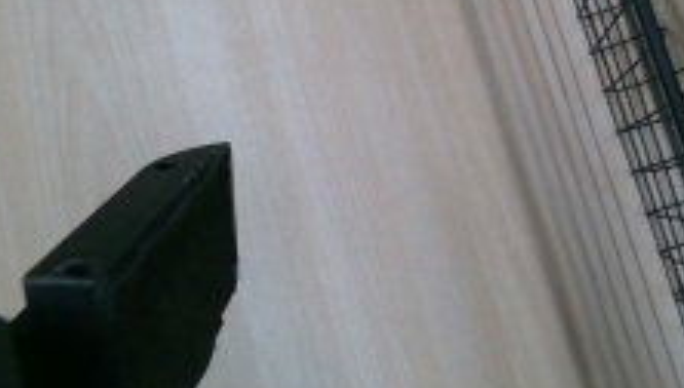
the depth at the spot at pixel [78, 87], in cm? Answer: 24.9 cm
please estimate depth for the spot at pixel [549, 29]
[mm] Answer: 213 mm
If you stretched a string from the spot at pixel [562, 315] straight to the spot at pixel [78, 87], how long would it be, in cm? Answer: 18.6 cm
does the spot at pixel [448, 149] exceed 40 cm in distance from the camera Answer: no
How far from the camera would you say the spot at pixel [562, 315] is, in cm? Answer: 21.2 cm
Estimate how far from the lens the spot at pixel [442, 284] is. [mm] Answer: 221 mm
